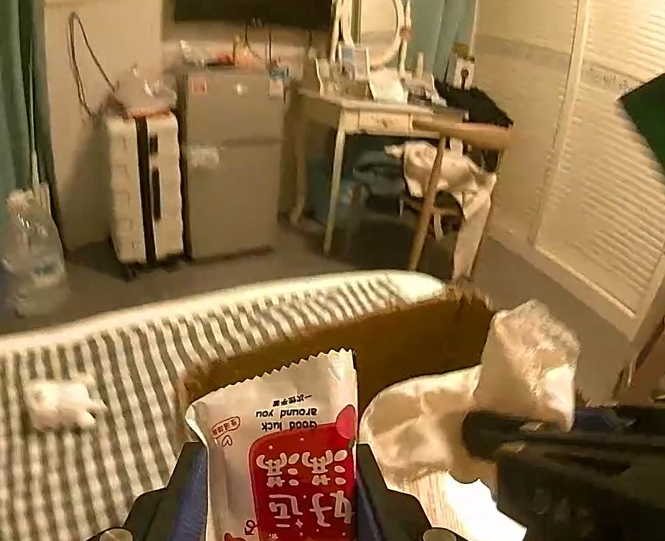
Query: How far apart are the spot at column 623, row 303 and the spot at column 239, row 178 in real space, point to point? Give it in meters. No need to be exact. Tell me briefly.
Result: Approximately 1.8 m.
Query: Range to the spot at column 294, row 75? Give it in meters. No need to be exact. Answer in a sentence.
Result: That's 1.9 m.
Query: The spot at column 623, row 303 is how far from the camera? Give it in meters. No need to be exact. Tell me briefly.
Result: Estimated at 1.8 m.
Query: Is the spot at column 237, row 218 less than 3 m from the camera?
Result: Yes.
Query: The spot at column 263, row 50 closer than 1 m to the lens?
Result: No.
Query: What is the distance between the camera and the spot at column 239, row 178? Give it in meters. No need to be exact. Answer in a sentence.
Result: It's roughly 1.7 m from the lens.
